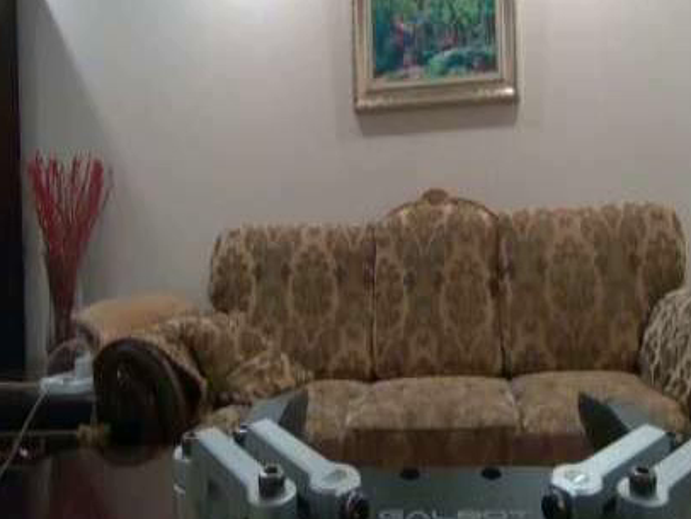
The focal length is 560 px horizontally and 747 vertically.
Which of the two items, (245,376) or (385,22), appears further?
(385,22)

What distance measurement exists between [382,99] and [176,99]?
3.552ft

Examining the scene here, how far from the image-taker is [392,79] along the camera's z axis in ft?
8.85

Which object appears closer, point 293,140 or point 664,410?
point 664,410

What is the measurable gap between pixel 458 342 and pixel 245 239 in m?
1.01

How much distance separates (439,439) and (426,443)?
43mm

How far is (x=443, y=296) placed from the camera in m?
2.32

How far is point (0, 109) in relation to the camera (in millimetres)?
3000

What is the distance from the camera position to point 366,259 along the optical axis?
2.45m

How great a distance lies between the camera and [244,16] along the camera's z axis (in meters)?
2.87

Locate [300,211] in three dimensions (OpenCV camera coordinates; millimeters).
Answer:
(-217, -181, 2816)

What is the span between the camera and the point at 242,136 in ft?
9.44

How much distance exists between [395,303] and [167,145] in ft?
4.61

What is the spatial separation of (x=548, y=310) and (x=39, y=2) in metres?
2.89

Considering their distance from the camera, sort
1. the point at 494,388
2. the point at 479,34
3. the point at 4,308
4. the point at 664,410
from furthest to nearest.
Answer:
the point at 4,308
the point at 479,34
the point at 494,388
the point at 664,410

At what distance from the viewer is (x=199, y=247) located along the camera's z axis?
2.93 metres

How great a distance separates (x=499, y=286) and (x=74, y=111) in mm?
2328

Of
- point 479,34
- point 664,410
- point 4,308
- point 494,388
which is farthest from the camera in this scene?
point 4,308

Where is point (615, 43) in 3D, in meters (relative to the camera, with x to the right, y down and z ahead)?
(1.279, -0.768, 2.460)

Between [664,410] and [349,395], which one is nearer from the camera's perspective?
[664,410]

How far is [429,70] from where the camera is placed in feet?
8.73

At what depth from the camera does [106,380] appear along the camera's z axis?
6.571 feet

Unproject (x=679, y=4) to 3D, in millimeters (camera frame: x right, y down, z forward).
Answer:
(1568, -898, 2388)
